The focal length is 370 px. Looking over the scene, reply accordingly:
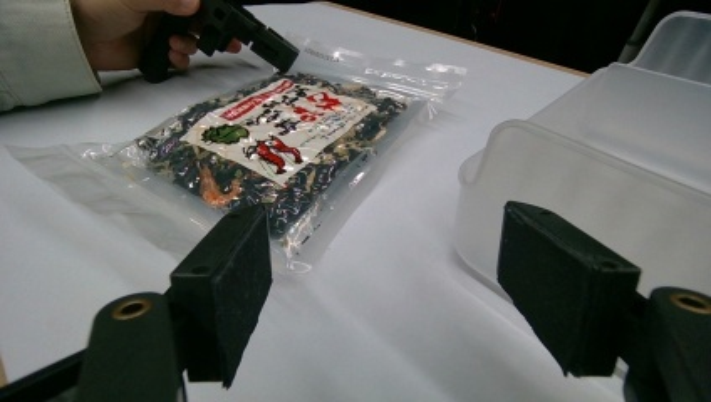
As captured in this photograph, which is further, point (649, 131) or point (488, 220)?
point (649, 131)

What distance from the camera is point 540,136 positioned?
123 millimetres

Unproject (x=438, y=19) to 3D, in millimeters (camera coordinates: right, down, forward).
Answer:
(364, -791, 1579)

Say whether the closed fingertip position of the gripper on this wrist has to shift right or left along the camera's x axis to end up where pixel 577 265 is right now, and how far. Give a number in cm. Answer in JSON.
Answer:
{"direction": "right", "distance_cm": 3.6}

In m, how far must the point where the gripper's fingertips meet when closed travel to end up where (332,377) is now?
0.080

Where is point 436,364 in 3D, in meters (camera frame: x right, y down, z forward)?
(0.035, 0.071, 0.157)

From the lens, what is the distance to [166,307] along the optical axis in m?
0.064

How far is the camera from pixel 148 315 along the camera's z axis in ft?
0.202

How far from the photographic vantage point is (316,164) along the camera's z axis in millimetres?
239

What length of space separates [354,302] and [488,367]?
66 millimetres

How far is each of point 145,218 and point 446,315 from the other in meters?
0.181

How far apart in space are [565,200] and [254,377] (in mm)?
140

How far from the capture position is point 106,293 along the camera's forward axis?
0.179 m

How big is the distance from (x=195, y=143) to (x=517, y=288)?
0.234 meters

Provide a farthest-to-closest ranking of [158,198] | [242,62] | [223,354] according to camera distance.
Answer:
[242,62] → [158,198] → [223,354]

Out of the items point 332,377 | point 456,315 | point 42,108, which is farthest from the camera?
point 42,108

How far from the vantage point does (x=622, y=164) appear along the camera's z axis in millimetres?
112

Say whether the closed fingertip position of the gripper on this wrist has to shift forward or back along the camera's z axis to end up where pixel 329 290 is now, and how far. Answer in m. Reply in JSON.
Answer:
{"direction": "forward", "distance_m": 0.072}

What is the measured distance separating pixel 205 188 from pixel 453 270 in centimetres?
15.8

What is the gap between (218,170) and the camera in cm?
23.6

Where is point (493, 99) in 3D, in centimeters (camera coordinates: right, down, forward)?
(13.5, -9.8, 35.3)

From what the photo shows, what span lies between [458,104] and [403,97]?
2.26 inches

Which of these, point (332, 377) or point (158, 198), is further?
point (158, 198)

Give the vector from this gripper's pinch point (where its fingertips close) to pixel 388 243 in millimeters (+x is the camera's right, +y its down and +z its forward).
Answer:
(10, 18, 96)

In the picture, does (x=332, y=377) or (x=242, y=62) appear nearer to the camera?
(x=332, y=377)

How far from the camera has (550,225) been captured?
86 millimetres

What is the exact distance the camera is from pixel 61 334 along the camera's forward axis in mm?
162
